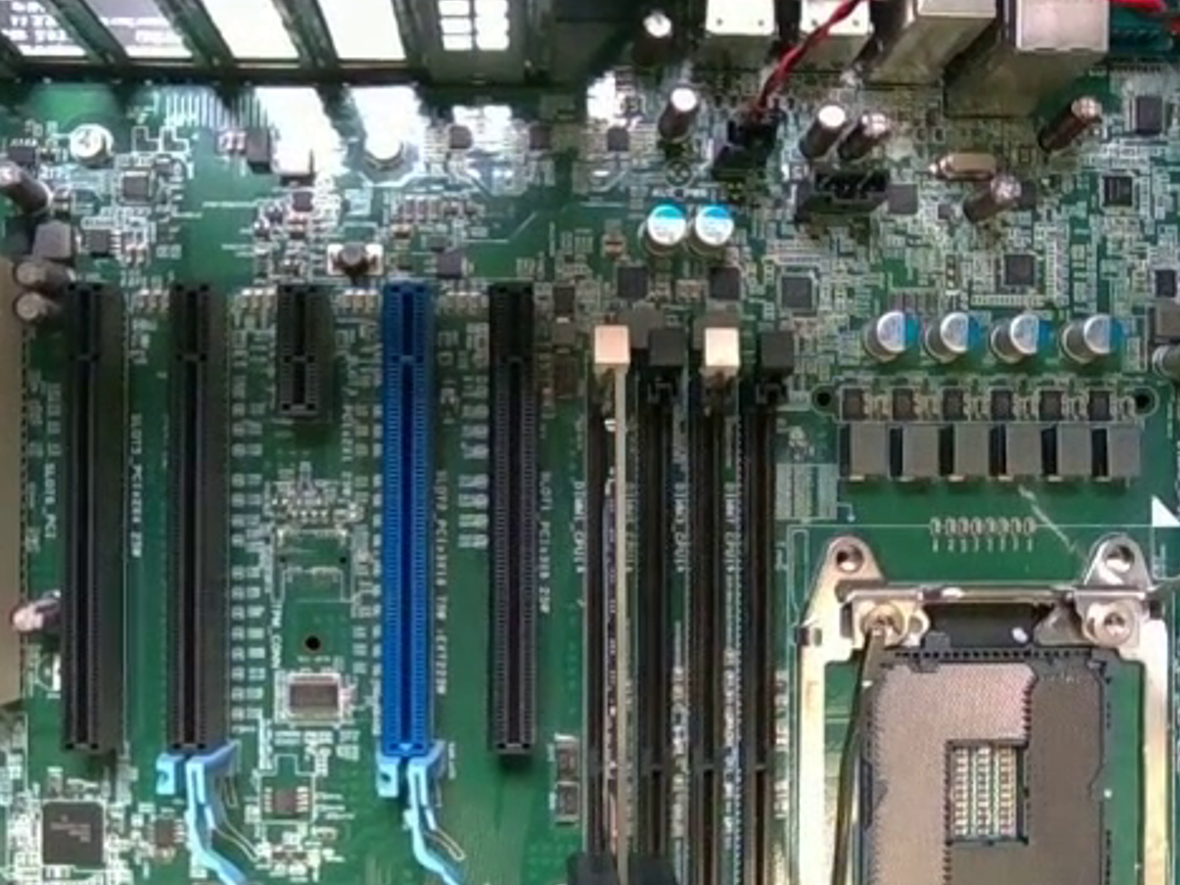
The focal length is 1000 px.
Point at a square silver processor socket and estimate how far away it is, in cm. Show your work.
Location: (989, 777)
Endpoints: (873, 794), (1095, 794)
Size in the image = 1095 - 873 = 222 px
Real size ≈ 4.6 cm
Distance = focal length · real size / size in the image = 1000 · 4.6 / 222 = 20.7 cm
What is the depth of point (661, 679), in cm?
19.8
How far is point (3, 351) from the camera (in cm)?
18.7
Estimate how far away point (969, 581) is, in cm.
20.1
